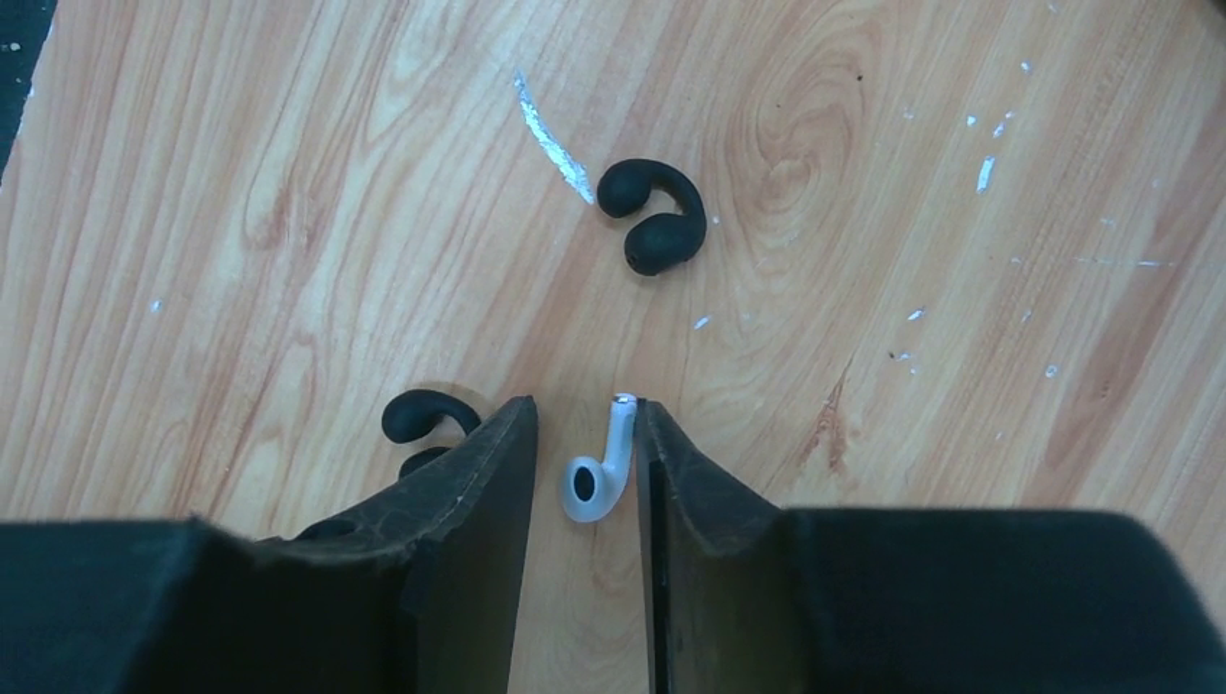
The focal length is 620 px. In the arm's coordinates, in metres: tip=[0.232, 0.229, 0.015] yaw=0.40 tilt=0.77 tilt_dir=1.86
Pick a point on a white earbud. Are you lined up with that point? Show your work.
White earbud: pixel (593, 480)
Where the gripper would land if lowered straight down: (581, 414)
Gap right in the image ≈ 0.003 m
Gap up in the image ≈ -0.015 m
Image right, in the arm's axes = (cos(yaw), sin(yaw)) = (cos(0.40), sin(0.40)) = (0.921, 0.389)
Image up, in the arm's axes = (-sin(yaw), cos(yaw)) = (-0.389, 0.921)
Move = gap right × image right + gap up × image up = 0.003 × (0.921, 0.389) + (-0.015) × (-0.389, 0.921) = (0.009, -0.013) m
New position = tip + move = (0.232, 0.229) + (0.009, -0.013) = (0.241, 0.216) m
Distance to move = √(0.009² + (-0.013)²) = 0.016 m
Lined up (within 0.02 m)? 0.016 < 0.02, so yes
